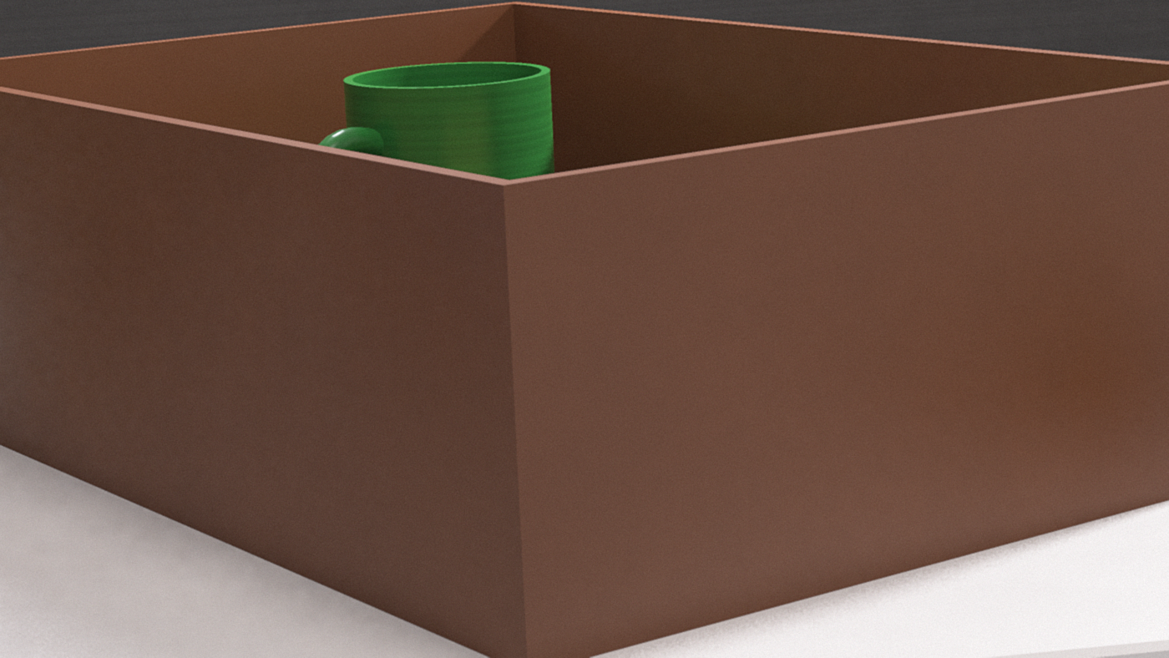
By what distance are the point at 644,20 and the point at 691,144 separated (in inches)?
1.99

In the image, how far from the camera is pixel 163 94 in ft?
3.328

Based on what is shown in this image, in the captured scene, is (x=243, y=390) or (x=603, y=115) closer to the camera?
(x=243, y=390)

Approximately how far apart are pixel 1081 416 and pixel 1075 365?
0.049 ft

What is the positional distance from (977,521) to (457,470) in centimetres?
15.5

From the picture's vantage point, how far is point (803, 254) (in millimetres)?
709

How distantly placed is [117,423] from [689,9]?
23.70 inches

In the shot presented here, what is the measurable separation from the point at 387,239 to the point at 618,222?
0.063 metres

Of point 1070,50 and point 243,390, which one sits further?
point 1070,50

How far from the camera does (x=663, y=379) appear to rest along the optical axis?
0.689 m

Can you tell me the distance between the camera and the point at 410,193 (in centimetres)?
68.8

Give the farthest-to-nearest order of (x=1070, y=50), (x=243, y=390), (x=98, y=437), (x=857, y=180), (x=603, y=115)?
(x=1070, y=50) > (x=603, y=115) > (x=98, y=437) > (x=243, y=390) > (x=857, y=180)

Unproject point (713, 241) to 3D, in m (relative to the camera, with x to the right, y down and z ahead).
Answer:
(0.032, -0.022, 0.692)

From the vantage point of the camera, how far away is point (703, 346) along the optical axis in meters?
0.695

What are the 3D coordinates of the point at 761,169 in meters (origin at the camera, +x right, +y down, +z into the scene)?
(0.044, -0.040, 0.697)

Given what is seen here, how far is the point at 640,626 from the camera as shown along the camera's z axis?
696 millimetres

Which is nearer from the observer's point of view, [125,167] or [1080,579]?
[1080,579]

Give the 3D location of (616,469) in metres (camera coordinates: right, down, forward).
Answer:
(0.008, 0.034, 0.685)

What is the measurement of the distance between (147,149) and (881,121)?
0.257 meters

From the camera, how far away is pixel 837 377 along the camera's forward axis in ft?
2.369

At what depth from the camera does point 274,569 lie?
774 mm

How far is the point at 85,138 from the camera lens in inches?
32.93

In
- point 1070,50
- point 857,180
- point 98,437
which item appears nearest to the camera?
point 857,180
